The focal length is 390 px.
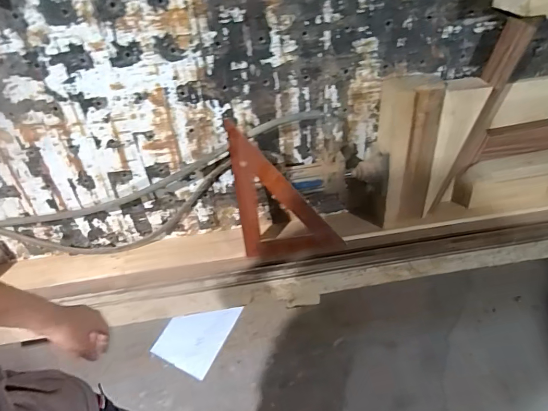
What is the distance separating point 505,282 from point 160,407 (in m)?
1.324

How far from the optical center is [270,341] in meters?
1.360

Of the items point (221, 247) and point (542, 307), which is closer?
point (221, 247)

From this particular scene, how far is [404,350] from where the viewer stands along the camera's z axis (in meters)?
1.303

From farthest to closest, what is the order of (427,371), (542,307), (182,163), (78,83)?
(542,307) > (427,371) > (182,163) > (78,83)

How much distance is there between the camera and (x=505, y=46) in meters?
0.928

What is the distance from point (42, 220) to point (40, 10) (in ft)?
1.802

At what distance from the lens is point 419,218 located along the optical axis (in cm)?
117.8

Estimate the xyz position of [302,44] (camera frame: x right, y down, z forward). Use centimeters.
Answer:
(6.8, -37.9, 91.3)

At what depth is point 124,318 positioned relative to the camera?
3.462 ft

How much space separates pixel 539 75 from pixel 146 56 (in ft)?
3.445

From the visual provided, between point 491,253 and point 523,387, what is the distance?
0.522 m

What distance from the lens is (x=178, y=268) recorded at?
3.682ft

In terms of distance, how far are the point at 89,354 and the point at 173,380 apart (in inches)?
29.71

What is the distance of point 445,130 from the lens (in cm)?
98.8

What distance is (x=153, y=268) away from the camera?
44.45 inches

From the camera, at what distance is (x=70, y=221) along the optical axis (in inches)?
44.20

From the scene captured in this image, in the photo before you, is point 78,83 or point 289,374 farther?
point 289,374

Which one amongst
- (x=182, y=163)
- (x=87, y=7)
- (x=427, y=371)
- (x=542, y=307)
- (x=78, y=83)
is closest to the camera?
(x=87, y=7)

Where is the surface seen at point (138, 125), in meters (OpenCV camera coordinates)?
(-0.339, -0.199, 0.970)

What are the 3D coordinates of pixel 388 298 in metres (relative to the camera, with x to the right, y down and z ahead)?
(0.410, 0.332, 1.385)

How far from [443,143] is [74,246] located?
109.0cm

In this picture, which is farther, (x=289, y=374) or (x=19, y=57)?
(x=289, y=374)
